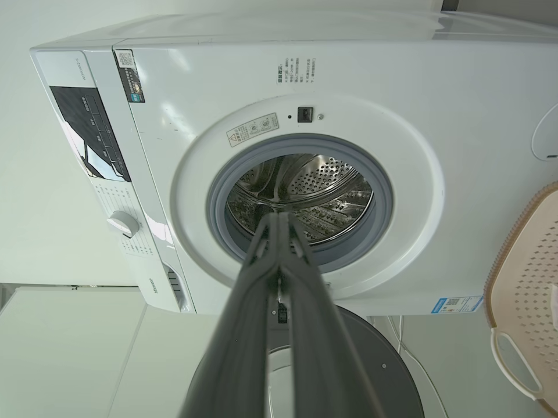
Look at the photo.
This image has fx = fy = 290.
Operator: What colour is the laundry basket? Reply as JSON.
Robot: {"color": "beige"}
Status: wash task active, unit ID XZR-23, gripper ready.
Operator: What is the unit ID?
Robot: The unit ID is XZR-23.
Operator: is the door at (371, 360) further away than 1 m from cam
Robot: Nope.
Operator: what is distance of the surface at (493, 202) to the camera
Tell me briefly.
Robot: The depth is 0.498 m.
Operator: I'm wondering how far the door at (371, 360) is from the surface at (352, 114). Tell me briefly.
Robot: Somewhere around 0.483 m.
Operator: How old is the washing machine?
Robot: I can't tell the washing machine's age from the photo.
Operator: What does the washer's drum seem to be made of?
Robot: The drum seems to be made of shiny metal.
